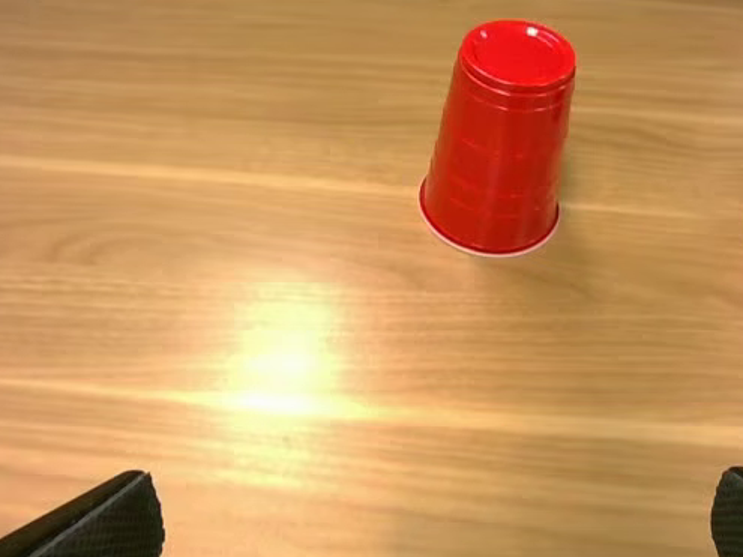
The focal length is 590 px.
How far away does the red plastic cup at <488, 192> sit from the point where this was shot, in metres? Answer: I'd estimate 0.341 metres.
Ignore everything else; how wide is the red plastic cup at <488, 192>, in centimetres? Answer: About 6.9 centimetres.
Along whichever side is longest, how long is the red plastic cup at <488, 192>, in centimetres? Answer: around 13.4 centimetres
